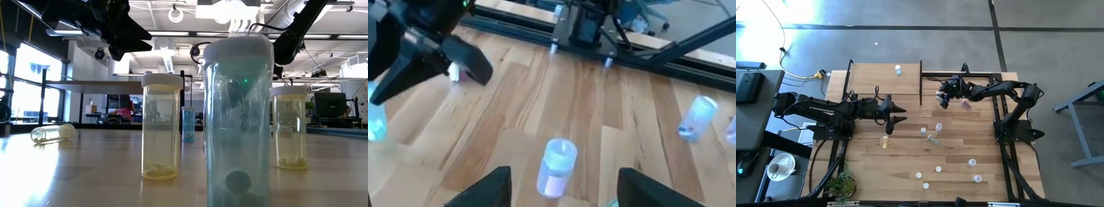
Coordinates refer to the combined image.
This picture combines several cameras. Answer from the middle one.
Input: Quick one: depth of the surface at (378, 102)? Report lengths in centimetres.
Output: The surface at (378, 102) sits about 31.7 cm away.
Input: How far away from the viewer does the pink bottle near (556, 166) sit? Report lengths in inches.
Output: Roughly 12.5 in from the viewpoint.
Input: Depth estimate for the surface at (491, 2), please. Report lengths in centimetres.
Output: 74.5 cm, roughly.
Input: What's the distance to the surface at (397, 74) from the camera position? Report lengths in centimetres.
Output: 30.5 cm from the camera.
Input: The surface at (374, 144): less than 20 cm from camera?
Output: No.
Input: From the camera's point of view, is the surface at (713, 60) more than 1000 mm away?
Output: No.
